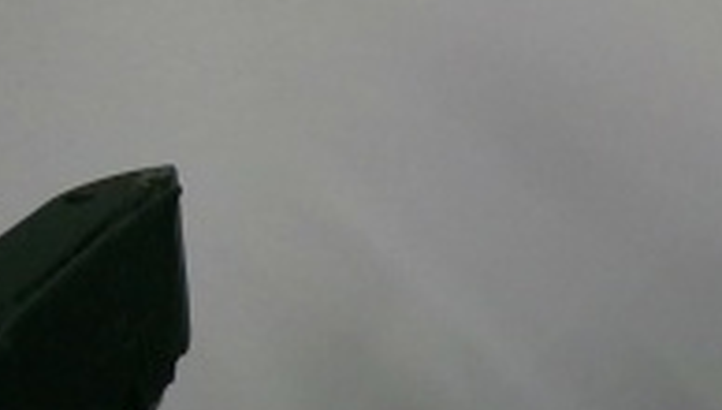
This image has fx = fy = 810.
Query: Tell me the distance from the viewpoint to pixel (504,150). Use inches.
Result: 6.2
Query: Pick the farther one: pixel (630,143) or pixel (13,382).
Result: pixel (630,143)
Query: i need the depth for pixel (347,31)
Use inches.
Result: 7.1
Query: is pixel (712,285) nearer to camera compared to pixel (236,124)
Result: Yes
Query: Has pixel (664,367) got more than 9 in of space between it and the camera?
Result: No
Query: If I drew a straight line from pixel (630,143) to pixel (13,382), how long would it be? Use inches.
Result: 4.7
